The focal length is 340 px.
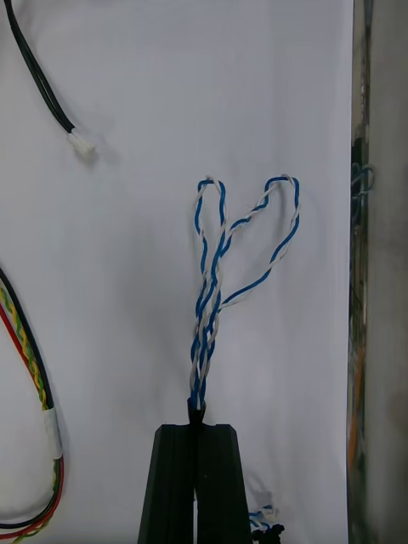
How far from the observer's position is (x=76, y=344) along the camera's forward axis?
0.435ft

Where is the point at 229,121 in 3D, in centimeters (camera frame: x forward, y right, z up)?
(10.9, 1.1, 4.9)

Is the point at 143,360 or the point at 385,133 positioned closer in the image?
the point at 385,133

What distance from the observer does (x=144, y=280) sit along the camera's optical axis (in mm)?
125

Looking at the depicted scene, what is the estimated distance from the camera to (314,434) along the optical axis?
0.140 meters

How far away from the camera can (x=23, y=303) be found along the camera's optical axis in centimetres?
12.9

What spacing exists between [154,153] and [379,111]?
0.238 feet

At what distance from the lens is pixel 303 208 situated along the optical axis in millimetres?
116

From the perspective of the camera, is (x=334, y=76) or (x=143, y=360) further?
(x=143, y=360)

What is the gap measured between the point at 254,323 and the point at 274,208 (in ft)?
0.142

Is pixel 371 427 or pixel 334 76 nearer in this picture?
pixel 334 76

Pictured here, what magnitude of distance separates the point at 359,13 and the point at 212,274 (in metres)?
0.093

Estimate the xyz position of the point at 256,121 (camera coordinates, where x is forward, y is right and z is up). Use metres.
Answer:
(0.109, 0.019, 0.049)

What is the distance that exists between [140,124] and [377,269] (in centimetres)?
9.4

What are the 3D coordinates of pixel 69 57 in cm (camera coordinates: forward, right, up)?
(10.6, -4.1, 6.8)

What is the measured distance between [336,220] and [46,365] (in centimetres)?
12.5

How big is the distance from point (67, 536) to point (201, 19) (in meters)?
0.223

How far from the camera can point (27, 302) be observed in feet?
0.422

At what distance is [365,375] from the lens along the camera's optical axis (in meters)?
0.125

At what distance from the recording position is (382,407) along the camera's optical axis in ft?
0.395

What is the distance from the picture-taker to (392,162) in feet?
0.339
